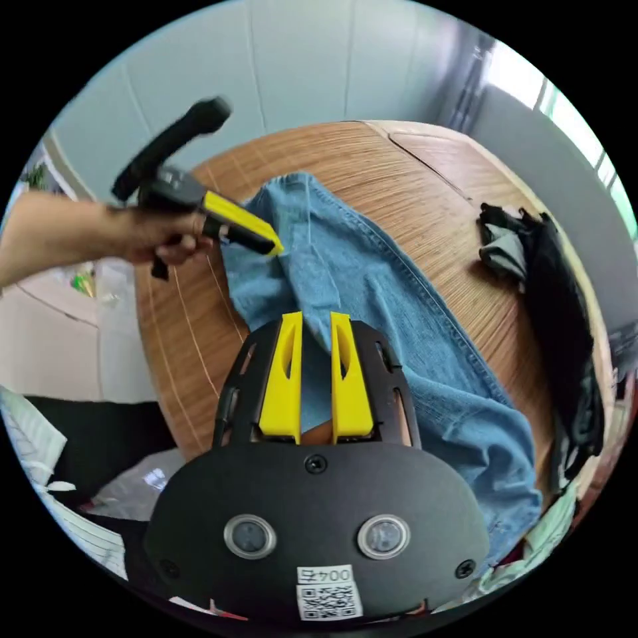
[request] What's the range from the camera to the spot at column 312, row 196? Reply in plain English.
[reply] From the lens, the spot at column 312, row 196 is about 34.3 centimetres away.
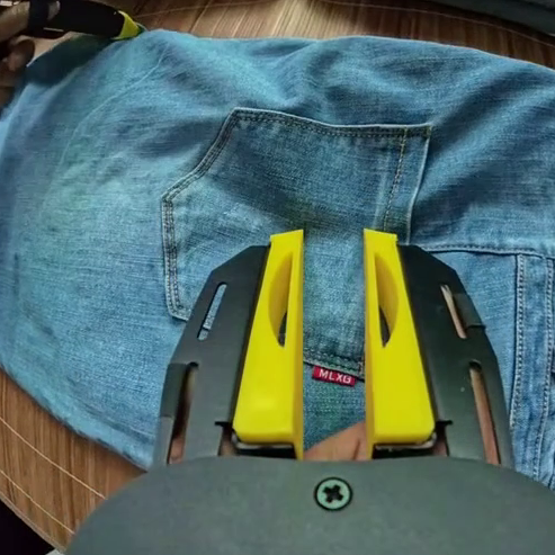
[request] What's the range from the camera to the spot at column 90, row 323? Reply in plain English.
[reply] From the lens, the spot at column 90, row 323 is about 22.2 centimetres away.
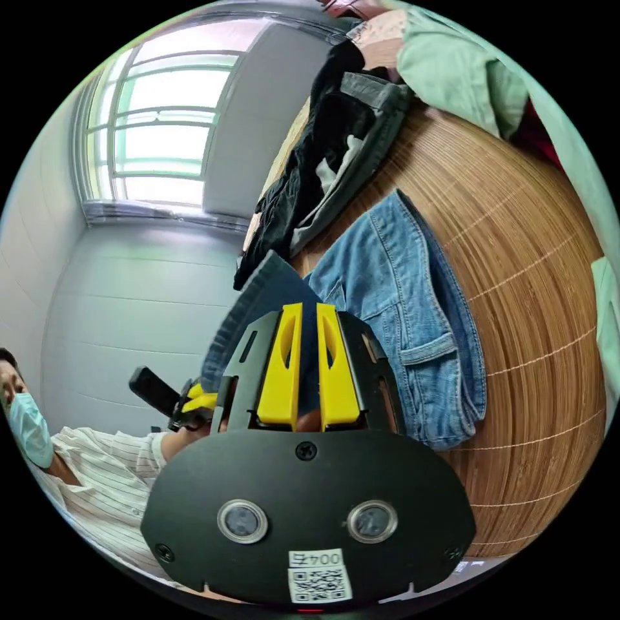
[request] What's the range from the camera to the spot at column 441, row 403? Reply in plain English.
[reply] From the lens, the spot at column 441, row 403 is about 12.1 centimetres away.
